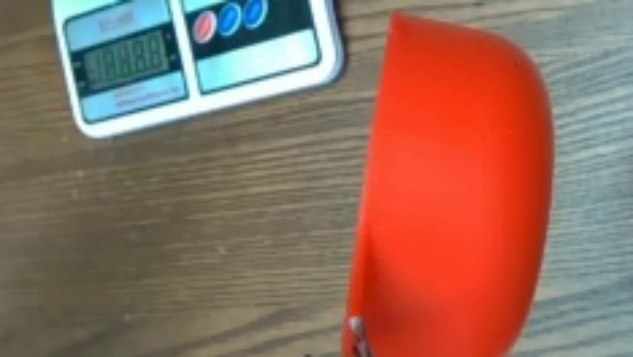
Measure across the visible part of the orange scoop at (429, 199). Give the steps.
True size ~ 2.7 cm
Endpoints: (363, 189), (547, 217)
Size in pixels = sqrt((547 - 363)**2 + (217 - 189)**2) = 186 px
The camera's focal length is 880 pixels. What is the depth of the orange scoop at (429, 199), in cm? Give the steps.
Depth = focal length * true size / size in pixels = 880 * 2.7 / 186 = 12.8 cm
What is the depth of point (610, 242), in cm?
34.7
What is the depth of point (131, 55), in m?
0.43
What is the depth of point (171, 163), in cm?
44.1
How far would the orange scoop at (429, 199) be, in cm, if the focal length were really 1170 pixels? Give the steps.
Depth = focal length * true size / size in pixels = 1170 * 2.7 / 186 = 17.0 cm
